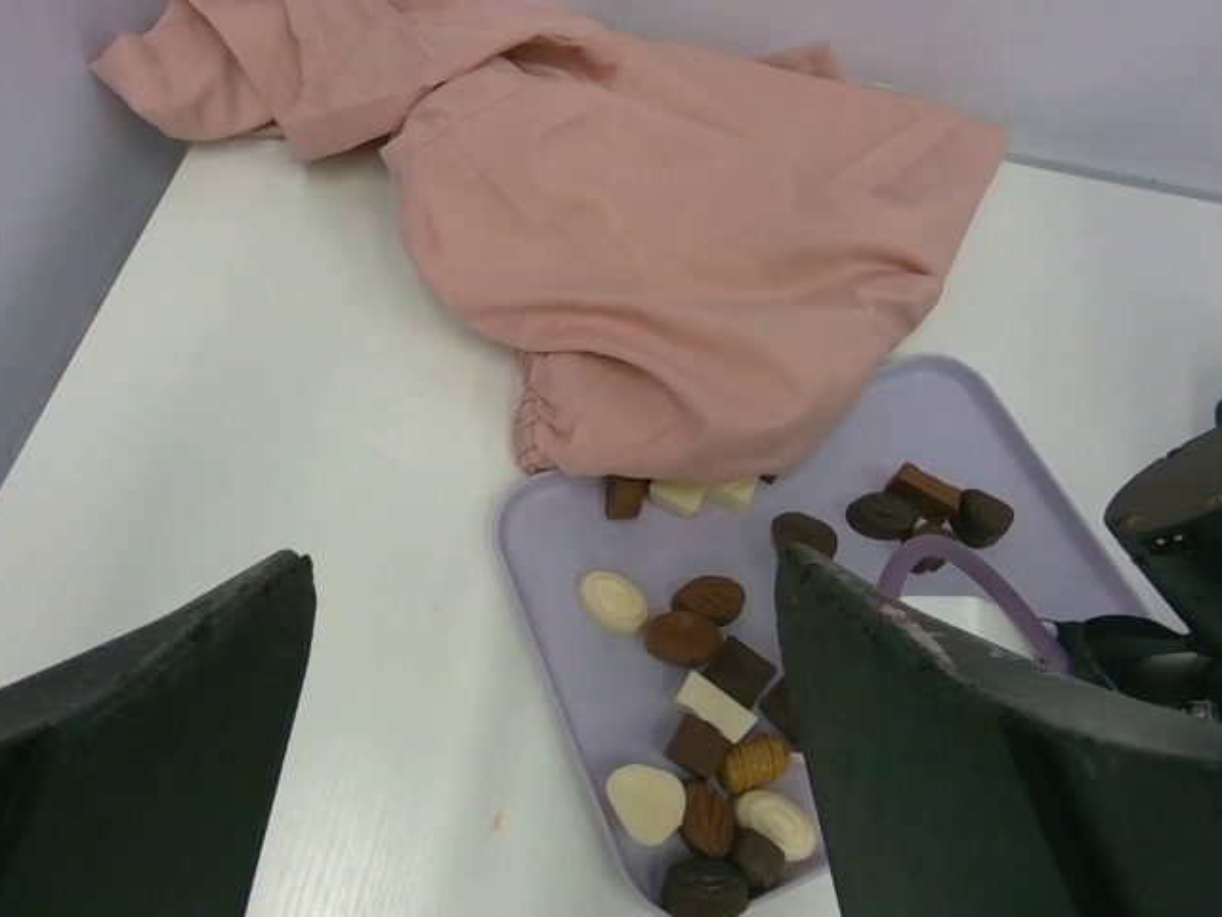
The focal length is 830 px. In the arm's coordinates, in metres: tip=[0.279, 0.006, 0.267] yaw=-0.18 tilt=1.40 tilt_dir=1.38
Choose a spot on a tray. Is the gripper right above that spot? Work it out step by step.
Tray: pixel (571, 667)
Going straight down, the gripper lands at: (510, 781)
Offset right in the image ≈ 0.028 m
Offset up in the image ≈ 0.051 m
Image right, in the arm's axes = (cos(yaw), sin(yaw)) = (cos(-0.18), sin(-0.18)) = (0.984, -0.179)
Image up, in the arm's axes = (-sin(yaw), cos(yaw)) = (0.179, 0.984)
Move = offset right · image right + offset up · image up = 0.028 · (0.984, -0.179) + 0.051 · (0.179, 0.984) = (0.037, 0.045) m
Target = tip + move = (0.279, 0.006) + (0.037, 0.045) = (0.316, 0.051) m
Length of the move = √(0.037² + 0.045²) = 0.058 m
Lined up (within 0.02 m)? 0.058 ≥ 0.02, so no
